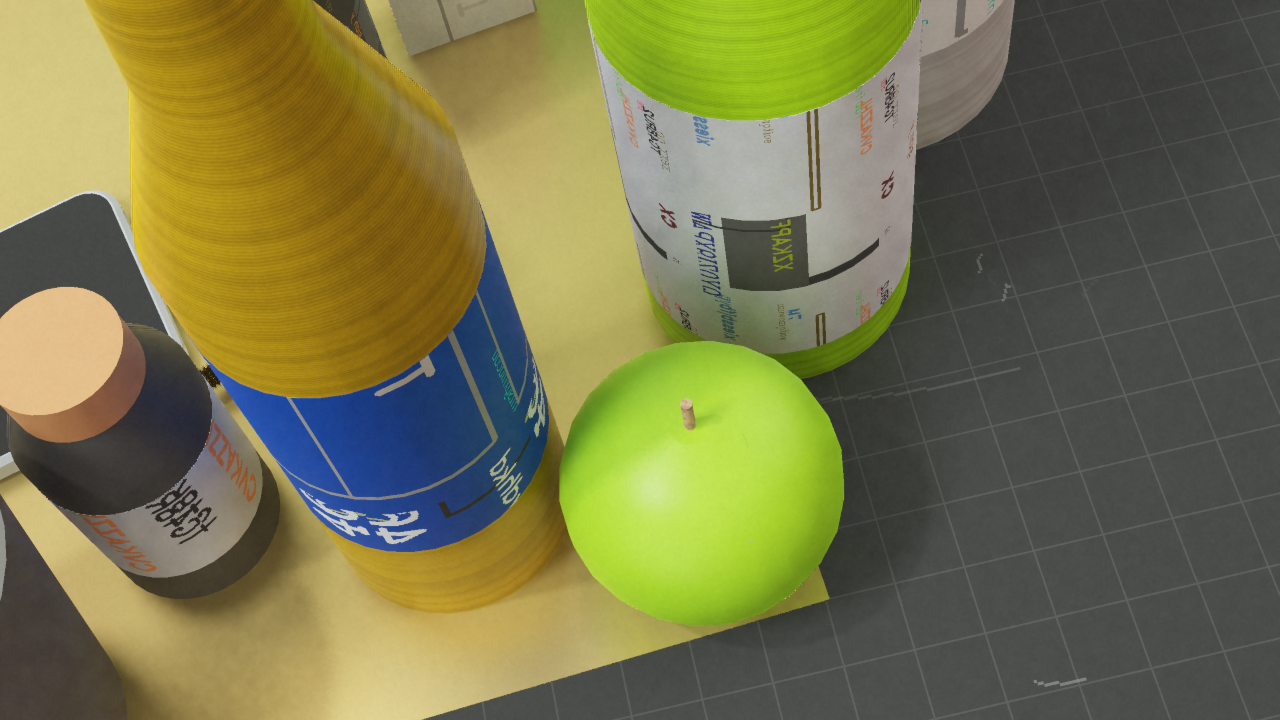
the bottle seen at (133, 445) z-depth: 36.9cm
the spot at pixel (706, 354) depth estimate: 38.2cm
the spot at pixel (105, 515) depth (from camera): 38.1cm
the spot at pixel (659, 198) distance from lens: 38.0cm
measured depth of the spot at pixel (951, 274): 44.6cm
range to the spot at pixel (658, 276): 41.9cm
